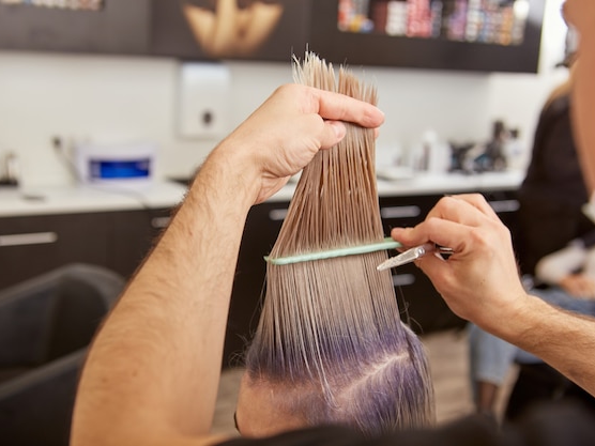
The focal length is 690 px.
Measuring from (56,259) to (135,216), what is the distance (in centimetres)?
34

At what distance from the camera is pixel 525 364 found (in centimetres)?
242

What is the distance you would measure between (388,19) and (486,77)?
991 millimetres

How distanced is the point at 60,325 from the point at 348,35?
6.62ft

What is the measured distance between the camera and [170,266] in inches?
32.5

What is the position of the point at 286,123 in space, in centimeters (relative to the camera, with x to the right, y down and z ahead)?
(-1, -13, 87)

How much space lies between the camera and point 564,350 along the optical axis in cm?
102

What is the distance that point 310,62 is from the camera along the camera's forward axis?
3.03 ft

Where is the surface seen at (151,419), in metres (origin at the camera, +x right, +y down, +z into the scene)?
(-0.15, 0.20, 0.70)

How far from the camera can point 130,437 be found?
680 millimetres

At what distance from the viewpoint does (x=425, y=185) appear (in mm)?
3408

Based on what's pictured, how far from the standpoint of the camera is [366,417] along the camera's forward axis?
3.06 feet

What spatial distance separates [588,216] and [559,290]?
18.5 inches

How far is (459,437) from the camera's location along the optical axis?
587 mm

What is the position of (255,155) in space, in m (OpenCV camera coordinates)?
(-0.05, -0.09, 0.88)

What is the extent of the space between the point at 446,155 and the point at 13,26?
2341mm

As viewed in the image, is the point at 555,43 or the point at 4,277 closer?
the point at 4,277

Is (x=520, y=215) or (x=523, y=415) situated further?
(x=520, y=215)

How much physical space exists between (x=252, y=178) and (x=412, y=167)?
3068 millimetres

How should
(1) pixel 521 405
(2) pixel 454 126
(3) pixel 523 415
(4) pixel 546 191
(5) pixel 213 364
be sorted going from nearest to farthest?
(3) pixel 523 415 → (5) pixel 213 364 → (1) pixel 521 405 → (4) pixel 546 191 → (2) pixel 454 126

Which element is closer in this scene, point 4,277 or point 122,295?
point 122,295

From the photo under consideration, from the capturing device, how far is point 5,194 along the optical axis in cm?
274

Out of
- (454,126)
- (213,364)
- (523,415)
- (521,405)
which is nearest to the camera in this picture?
(523,415)
